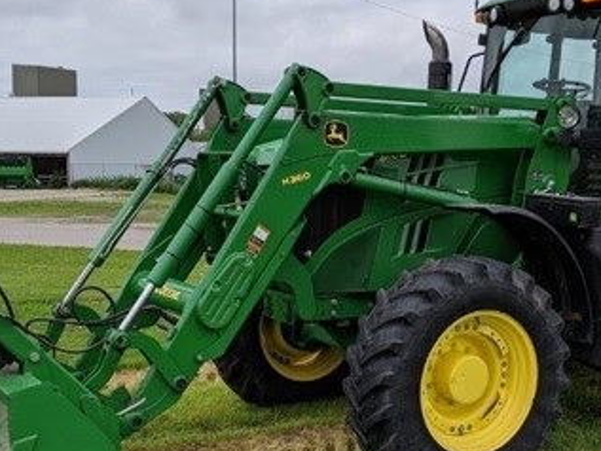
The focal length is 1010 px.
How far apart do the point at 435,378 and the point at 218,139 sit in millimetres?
1742

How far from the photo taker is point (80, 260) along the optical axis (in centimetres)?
1464

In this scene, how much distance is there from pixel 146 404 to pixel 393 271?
1.66 m

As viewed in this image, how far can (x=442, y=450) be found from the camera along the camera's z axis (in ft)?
14.9

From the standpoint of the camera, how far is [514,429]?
4.76 m

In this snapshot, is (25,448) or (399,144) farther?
(399,144)

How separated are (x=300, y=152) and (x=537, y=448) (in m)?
1.83

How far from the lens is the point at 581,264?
5.20 m

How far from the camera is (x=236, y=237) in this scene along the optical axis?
14.5 ft

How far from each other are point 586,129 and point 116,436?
3041 millimetres

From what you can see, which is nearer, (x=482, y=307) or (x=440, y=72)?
(x=482, y=307)

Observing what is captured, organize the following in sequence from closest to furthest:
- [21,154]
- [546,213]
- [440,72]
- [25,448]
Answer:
[25,448]
[546,213]
[440,72]
[21,154]

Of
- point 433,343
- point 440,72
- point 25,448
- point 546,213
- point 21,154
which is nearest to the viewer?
point 25,448

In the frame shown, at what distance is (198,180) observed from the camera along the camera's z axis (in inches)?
212

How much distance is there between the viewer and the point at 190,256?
193 inches

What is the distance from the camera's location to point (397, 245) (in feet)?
17.5

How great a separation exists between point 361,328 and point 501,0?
8.26 feet

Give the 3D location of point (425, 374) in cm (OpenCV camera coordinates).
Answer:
(57, 68, 456)

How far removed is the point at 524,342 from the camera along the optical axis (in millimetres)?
4775

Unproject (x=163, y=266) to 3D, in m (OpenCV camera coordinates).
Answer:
(-0.60, 0.18, 4.45)

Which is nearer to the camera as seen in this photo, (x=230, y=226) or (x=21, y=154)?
(x=230, y=226)

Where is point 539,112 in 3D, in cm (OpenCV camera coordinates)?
(129, -61, 551)

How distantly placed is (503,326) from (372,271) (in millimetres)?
813
